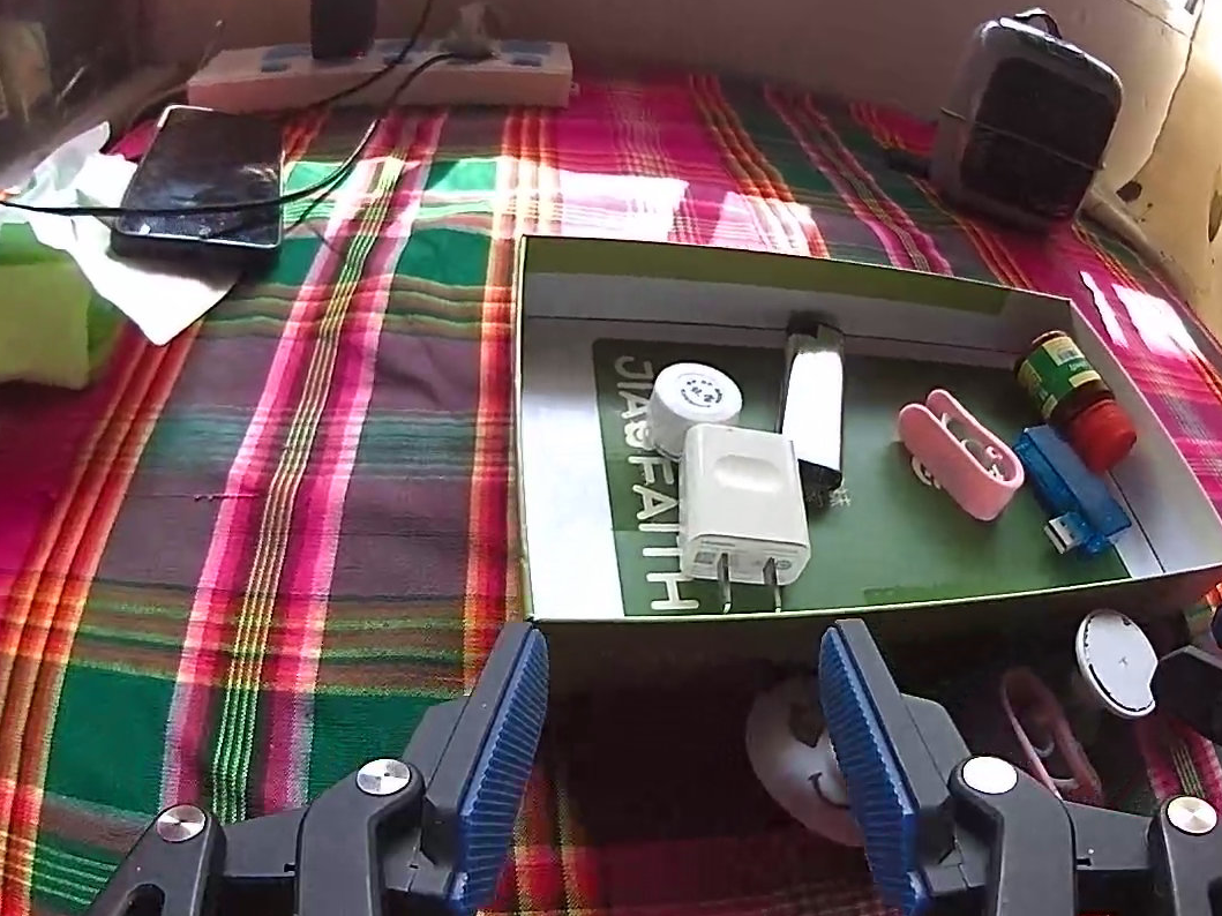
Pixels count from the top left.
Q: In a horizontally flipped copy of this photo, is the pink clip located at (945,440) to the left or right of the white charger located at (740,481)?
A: left
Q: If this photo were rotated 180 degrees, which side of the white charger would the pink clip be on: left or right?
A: left
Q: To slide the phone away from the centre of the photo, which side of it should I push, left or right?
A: right
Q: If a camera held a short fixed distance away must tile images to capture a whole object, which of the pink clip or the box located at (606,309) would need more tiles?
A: the box
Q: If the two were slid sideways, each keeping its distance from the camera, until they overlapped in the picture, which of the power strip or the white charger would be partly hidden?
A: the power strip
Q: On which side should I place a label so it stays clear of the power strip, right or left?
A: right
